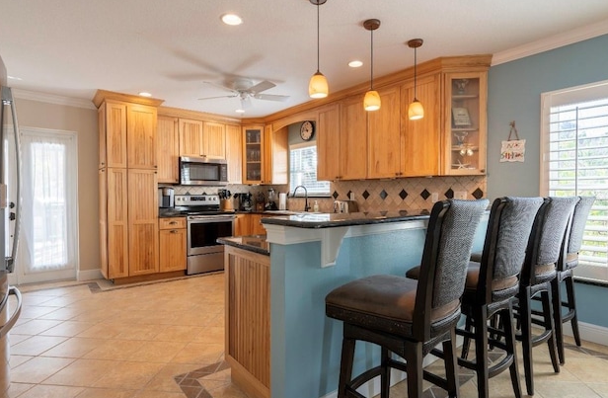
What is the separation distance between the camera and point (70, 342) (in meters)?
2.93

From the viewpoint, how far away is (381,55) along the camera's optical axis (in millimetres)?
3483

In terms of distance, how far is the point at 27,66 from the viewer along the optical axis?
367cm

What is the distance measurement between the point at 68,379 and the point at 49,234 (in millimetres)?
3263

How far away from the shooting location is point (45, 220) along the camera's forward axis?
4.83 meters

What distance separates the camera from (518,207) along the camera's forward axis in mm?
1844

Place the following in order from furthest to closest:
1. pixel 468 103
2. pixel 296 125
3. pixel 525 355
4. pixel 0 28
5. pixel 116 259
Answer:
pixel 296 125
pixel 116 259
pixel 468 103
pixel 0 28
pixel 525 355

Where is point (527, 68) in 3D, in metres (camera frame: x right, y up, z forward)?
(2.07, 1.20, 3.31)

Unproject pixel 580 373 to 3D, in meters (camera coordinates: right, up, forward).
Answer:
(1.85, -1.17, 2.38)

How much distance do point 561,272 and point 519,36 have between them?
78.6 inches

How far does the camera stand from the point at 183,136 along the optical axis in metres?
5.60

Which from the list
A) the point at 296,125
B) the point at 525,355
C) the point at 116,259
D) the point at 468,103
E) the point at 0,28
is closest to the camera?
the point at 525,355

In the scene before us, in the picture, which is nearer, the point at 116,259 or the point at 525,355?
the point at 525,355

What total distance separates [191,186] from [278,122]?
180 centimetres

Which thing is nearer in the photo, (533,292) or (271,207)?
(533,292)

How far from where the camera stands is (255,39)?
3.09 metres

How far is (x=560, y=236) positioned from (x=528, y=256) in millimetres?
331

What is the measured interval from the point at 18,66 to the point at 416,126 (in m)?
4.21

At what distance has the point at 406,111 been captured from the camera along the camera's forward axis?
13.0ft

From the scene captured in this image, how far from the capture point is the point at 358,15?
8.79ft

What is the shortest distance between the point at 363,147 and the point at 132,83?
9.50 feet

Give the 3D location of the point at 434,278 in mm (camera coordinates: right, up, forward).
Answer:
(506, -305, 1379)

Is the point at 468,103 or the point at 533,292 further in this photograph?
the point at 468,103
